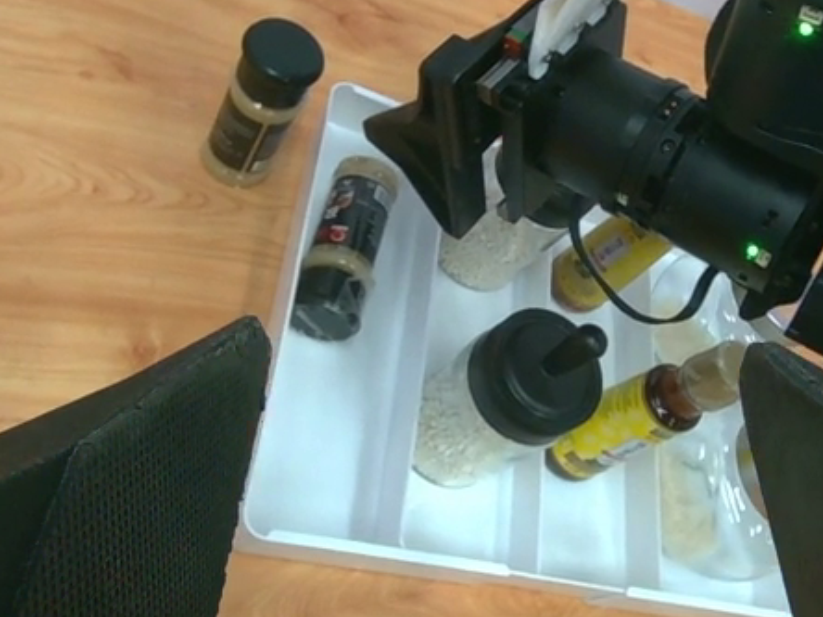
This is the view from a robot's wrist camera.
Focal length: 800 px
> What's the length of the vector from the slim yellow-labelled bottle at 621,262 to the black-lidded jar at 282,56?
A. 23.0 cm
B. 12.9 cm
A
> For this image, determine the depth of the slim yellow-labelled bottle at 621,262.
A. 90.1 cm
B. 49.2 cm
B
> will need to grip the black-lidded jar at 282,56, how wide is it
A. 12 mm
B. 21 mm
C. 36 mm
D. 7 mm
C
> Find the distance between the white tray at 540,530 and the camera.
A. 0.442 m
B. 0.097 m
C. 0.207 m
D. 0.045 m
A
